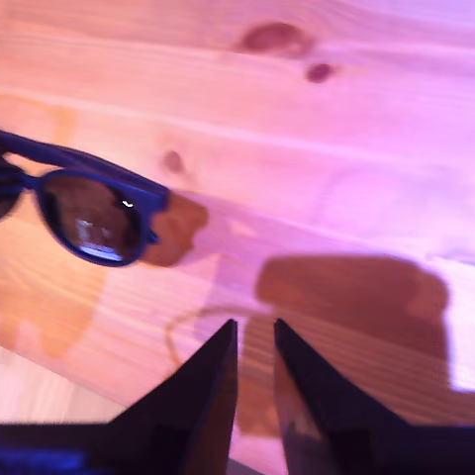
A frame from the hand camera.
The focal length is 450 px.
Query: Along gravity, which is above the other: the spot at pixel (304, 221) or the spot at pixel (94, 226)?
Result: spot at pixel (94, 226)
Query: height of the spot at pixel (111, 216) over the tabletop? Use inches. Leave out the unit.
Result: 2.8
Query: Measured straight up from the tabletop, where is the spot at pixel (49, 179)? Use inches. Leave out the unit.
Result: 3.4
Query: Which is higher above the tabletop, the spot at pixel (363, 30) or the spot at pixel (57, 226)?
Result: spot at pixel (57, 226)
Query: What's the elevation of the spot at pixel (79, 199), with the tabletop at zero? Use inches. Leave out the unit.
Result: 3.1
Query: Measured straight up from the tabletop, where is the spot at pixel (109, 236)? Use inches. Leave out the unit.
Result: 2.7
